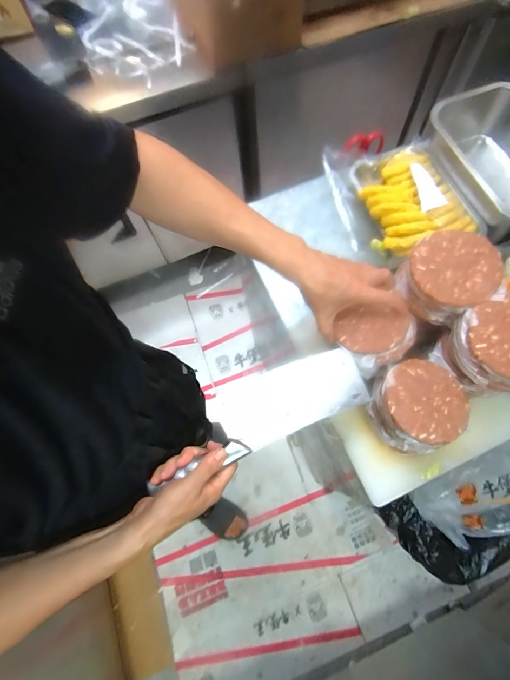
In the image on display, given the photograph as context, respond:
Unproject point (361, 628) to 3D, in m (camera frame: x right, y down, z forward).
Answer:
(0.327, 0.883, 0.991)

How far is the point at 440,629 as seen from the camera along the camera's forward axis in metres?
0.956

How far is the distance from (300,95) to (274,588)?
186.6 centimetres

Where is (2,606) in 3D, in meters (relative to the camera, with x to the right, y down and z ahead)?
(-0.224, 0.238, 0.309)

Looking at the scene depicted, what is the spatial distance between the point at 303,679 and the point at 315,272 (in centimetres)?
123.2

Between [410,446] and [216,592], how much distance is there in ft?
3.493

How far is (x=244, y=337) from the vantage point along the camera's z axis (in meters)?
1.433

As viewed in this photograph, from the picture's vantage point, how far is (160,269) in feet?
4.958

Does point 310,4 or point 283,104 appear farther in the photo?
point 283,104

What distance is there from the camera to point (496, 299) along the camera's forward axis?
1.252ft

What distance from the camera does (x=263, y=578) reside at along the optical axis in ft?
3.648

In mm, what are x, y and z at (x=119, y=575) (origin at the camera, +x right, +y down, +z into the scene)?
(-457, 806, 1158)

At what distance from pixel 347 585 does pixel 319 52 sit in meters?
1.581

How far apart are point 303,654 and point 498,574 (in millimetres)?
672

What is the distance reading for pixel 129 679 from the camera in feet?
3.490

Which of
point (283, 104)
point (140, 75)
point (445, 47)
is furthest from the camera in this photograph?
point (283, 104)

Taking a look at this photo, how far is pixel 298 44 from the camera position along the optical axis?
883 millimetres

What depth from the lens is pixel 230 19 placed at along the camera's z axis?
84.7 cm

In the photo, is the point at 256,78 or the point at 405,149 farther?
the point at 256,78

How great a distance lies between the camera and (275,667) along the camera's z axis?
1.028 metres

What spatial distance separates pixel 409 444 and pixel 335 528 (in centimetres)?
89.4

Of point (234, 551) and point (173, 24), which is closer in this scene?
point (173, 24)

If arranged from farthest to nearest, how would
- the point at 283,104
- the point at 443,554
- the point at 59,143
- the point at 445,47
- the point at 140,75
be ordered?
1. the point at 283,104
2. the point at 445,47
3. the point at 140,75
4. the point at 443,554
5. the point at 59,143
